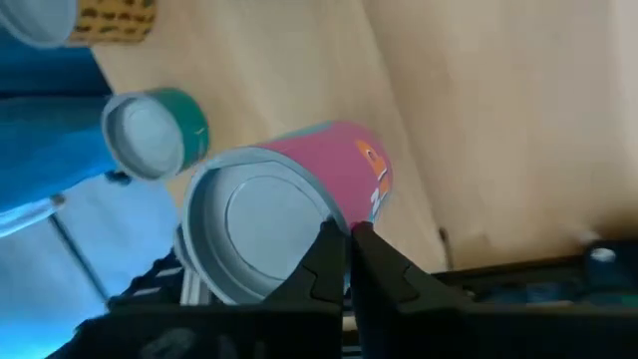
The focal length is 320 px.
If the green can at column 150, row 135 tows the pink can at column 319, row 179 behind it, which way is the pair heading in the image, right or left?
left
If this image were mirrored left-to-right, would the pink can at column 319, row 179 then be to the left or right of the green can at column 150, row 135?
left
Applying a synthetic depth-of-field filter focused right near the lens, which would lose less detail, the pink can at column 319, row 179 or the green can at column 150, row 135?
the pink can
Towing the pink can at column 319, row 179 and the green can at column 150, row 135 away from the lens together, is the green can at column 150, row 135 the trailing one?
no
